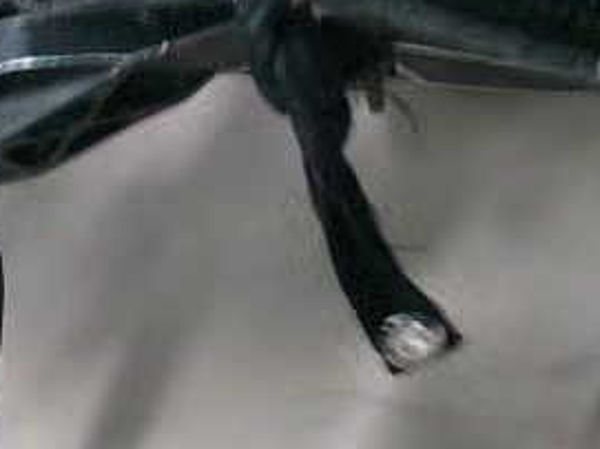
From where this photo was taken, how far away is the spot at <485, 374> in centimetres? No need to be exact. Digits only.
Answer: 15
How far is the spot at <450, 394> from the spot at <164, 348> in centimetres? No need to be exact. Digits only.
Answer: 6
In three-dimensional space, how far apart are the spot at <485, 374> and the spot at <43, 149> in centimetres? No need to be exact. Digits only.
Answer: 8
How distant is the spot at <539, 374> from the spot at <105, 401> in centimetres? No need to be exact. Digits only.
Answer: 8
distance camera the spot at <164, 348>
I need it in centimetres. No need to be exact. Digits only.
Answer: 17
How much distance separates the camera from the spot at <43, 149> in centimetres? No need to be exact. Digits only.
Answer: 12
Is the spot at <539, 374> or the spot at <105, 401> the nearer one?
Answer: spot at <539, 374>
